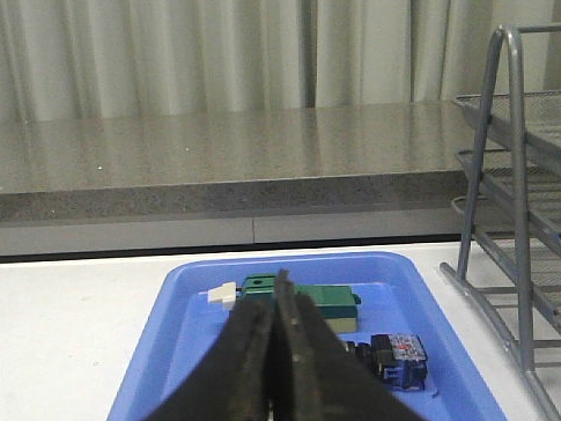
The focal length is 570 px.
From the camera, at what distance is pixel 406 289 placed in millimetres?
566

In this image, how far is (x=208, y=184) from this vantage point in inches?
27.92

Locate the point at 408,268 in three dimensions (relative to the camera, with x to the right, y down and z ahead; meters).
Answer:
(0.132, 0.060, 0.589)

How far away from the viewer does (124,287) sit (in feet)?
2.149

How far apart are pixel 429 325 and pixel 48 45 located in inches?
43.87

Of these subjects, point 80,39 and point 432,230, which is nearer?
point 432,230

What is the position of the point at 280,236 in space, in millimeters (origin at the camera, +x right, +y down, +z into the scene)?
(0, 34, 742)

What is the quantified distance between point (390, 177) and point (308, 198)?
105 mm

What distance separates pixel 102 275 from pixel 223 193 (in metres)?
0.177

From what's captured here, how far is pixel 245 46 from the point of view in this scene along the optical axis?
128.0 cm

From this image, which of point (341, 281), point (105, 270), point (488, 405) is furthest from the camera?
point (105, 270)

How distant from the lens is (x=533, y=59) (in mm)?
1271

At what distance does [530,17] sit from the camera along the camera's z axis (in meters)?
1.247

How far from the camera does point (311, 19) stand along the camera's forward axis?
1.278m

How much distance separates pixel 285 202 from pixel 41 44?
2.761ft

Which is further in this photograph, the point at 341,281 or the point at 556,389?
the point at 341,281

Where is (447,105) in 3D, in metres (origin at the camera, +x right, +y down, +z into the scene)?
(0.352, -0.221, 1.206)

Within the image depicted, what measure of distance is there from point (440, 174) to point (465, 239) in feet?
0.494

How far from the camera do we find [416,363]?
1.432ft

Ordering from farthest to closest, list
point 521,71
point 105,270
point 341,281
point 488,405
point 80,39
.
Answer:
point 80,39 → point 105,270 → point 341,281 → point 521,71 → point 488,405

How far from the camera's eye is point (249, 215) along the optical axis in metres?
0.728

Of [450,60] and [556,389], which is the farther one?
[450,60]

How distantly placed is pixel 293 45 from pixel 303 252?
2.275 ft
